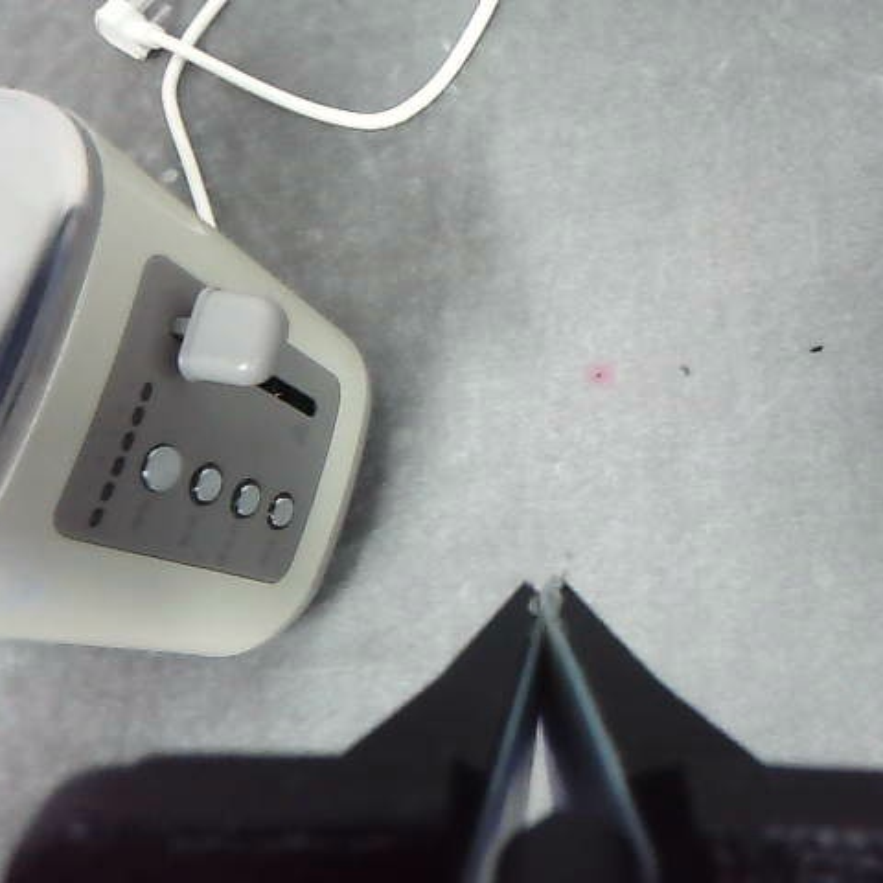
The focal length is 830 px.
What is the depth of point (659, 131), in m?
0.380
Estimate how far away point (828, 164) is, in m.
0.355
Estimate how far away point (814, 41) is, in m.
0.374
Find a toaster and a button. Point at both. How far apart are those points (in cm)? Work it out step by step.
Toaster: at (162, 414), depth ≈ 24.3 cm
Button: at (162, 464), depth ≈ 24.5 cm
Difference across the image ≈ 1.5 cm
Depth difference = 24.5 − 24.3 = 0.2 cm
Straight-line distance = √(difference across the image² + depth difference²) = √(1.5² + 0.2²) = 1.5 cm
